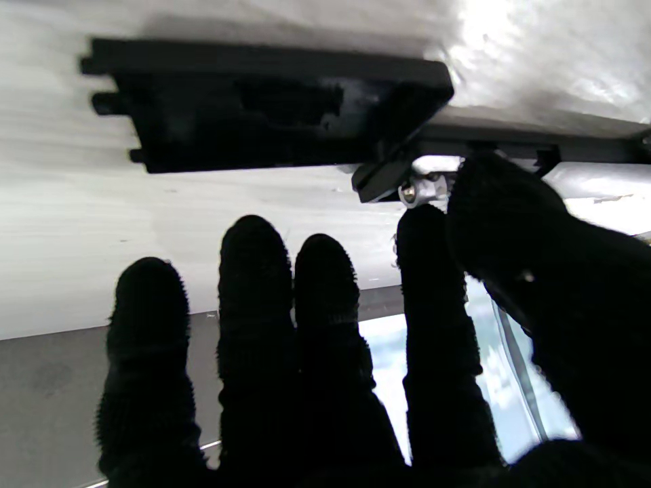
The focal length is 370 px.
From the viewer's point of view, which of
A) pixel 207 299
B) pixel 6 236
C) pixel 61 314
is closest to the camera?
pixel 6 236

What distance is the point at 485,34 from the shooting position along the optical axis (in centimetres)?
6.6

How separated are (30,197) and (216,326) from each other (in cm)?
38.8

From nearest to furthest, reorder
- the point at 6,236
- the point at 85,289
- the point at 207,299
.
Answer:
the point at 6,236
the point at 85,289
the point at 207,299

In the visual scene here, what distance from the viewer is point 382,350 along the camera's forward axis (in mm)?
613

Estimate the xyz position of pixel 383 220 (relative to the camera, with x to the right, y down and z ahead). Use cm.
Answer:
(3.0, -1.2, 18.9)

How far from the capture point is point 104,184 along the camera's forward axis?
100mm

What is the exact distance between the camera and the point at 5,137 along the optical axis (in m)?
0.075

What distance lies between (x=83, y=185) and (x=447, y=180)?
0.093 meters

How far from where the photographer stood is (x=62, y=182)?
0.313 ft

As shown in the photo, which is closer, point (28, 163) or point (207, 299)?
point (28, 163)

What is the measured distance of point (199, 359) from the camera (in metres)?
0.448

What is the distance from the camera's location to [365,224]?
189mm

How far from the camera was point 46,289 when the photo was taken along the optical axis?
7.83 inches

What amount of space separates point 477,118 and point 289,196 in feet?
0.220

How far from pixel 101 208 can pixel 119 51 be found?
0.070 m

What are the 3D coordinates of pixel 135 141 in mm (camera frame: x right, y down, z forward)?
(-40, -22, 83)

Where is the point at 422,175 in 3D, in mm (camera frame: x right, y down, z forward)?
(26, -18, 96)

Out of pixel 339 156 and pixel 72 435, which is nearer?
pixel 339 156

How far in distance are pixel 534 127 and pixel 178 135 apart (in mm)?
97

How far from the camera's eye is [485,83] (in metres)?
0.081

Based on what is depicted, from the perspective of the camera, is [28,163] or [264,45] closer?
[264,45]
